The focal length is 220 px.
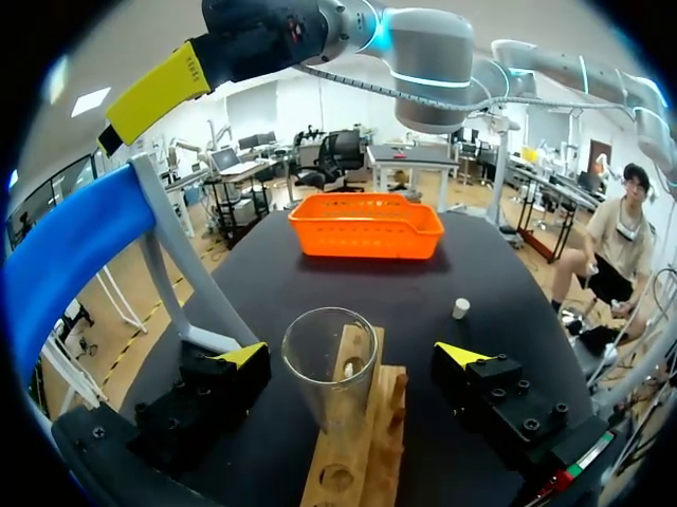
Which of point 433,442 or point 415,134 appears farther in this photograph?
point 415,134

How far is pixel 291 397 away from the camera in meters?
0.216

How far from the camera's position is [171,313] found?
240mm

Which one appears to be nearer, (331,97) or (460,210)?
(460,210)

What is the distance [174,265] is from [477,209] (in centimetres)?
348.5

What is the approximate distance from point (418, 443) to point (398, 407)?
51 millimetres

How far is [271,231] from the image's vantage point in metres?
0.559

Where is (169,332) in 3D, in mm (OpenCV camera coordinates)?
(-308, 118, 282)

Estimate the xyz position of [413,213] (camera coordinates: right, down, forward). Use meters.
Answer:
(0.150, -0.117, 0.504)

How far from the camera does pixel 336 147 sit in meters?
2.897

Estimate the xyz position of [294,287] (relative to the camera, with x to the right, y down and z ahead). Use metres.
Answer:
(-0.093, 0.041, 0.374)

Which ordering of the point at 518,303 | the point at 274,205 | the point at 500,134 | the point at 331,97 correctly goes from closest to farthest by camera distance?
1. the point at 518,303
2. the point at 500,134
3. the point at 274,205
4. the point at 331,97

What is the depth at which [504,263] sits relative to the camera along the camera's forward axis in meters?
0.403

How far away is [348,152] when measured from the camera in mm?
2872

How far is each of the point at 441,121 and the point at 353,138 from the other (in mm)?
3079

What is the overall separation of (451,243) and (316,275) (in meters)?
0.307

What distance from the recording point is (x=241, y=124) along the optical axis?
180.75 inches

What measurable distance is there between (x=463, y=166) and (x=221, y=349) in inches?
194.14

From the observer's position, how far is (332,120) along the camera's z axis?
169.52 inches

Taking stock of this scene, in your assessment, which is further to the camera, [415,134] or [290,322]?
[415,134]

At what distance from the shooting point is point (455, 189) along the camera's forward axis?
3.447m

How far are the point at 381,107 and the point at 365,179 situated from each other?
6.432ft

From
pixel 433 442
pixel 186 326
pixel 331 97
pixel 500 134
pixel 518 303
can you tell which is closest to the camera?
pixel 433 442
